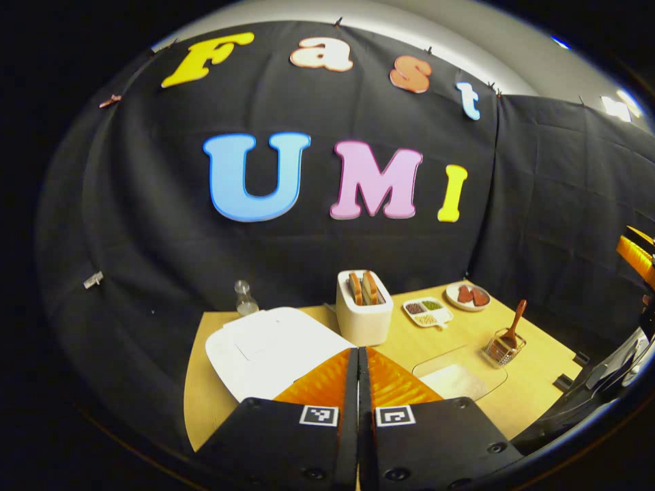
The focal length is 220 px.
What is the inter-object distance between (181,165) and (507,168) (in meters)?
1.412

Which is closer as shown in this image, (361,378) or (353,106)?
(361,378)

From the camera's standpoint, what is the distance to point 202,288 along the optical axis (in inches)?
26.36

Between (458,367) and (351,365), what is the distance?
0.519 m

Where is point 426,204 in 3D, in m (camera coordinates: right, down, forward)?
(0.387, -0.187, 0.789)

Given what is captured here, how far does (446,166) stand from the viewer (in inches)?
29.41

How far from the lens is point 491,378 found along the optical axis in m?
0.335

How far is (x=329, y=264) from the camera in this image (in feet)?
2.612

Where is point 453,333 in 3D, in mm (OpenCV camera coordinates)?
(393, 323, 558)

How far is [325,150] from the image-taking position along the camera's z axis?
648mm

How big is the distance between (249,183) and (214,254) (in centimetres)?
27.9

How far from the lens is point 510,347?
35.6 cm

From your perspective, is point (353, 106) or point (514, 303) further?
point (514, 303)

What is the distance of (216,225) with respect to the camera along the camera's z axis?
24.64 inches

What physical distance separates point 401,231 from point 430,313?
1.212 ft

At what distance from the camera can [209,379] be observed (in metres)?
0.401

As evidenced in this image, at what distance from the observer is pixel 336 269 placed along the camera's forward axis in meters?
0.811

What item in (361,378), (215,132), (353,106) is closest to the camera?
(361,378)

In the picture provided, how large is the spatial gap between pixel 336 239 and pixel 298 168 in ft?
1.009

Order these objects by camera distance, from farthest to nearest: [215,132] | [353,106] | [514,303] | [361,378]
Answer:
[514,303]
[353,106]
[215,132]
[361,378]

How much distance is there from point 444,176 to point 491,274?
25.32 inches

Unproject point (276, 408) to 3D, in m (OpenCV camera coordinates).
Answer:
(-0.023, 0.073, 0.062)
